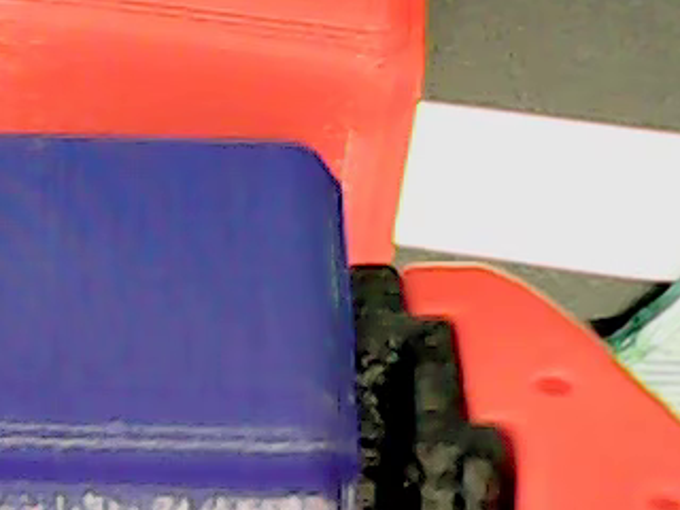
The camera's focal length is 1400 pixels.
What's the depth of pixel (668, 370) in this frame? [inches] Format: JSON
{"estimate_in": 8.0}
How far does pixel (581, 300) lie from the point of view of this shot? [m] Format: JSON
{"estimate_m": 0.202}
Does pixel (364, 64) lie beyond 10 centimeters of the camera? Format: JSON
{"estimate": true}
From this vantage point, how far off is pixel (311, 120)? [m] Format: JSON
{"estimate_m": 0.144}
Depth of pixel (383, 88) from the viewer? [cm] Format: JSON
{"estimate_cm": 14.2}
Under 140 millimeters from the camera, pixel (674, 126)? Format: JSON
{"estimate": false}
